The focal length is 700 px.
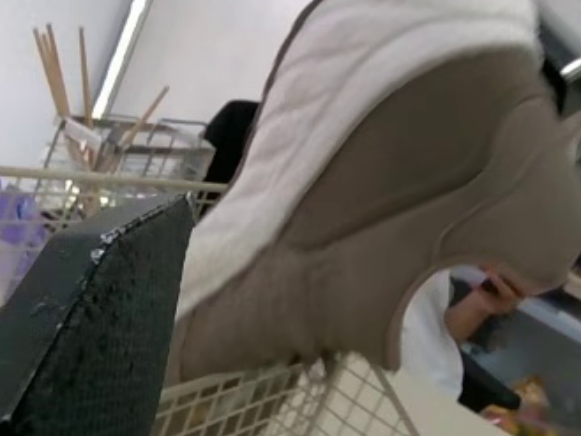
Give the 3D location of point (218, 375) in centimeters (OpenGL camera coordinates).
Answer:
(-3.1, -6.8, -31.5)

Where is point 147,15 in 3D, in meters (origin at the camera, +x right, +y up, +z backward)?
(-0.235, 0.337, -1.164)

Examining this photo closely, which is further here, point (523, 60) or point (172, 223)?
point (523, 60)

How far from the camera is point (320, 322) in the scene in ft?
0.992

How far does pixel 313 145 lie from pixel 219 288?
0.075m

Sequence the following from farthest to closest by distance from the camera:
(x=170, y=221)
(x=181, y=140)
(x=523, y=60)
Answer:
(x=181, y=140) > (x=523, y=60) > (x=170, y=221)

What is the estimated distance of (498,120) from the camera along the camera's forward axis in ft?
0.843

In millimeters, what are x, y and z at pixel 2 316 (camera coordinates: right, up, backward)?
(-27, -9, -70)

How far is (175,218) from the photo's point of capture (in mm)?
100

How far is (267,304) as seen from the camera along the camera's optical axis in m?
0.301

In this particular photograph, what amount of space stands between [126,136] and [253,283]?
0.451m

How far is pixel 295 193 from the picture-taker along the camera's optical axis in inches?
11.27

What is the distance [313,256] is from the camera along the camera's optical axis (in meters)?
0.294

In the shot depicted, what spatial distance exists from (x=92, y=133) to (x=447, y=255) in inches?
20.24

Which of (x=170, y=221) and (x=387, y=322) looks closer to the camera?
(x=170, y=221)

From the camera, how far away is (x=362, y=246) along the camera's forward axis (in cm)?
28.7

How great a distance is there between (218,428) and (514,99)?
0.669 feet

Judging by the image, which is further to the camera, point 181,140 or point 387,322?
point 181,140

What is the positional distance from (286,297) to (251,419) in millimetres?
80

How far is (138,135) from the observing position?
29.09 inches

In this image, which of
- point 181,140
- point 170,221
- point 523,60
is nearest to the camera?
point 170,221

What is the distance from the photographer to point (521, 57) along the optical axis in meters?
0.251
